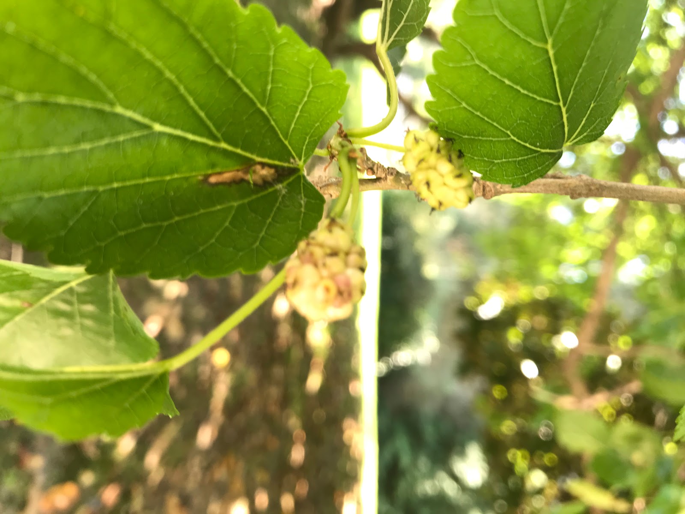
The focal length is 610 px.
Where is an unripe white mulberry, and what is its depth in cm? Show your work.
Location: (327, 273)
Endpoints: (314, 320), (339, 221)
Size in the image = √((339 − 314)² + (320 − 221)²) = 102 px
True size ≈ 1.9 cm
Distance = focal length × true size ÷ size in the image = 610 × 1.9 ÷ 102 = 11.4 cm
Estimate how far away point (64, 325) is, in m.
0.144
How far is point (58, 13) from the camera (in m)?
0.102
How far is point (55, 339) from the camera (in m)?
0.140
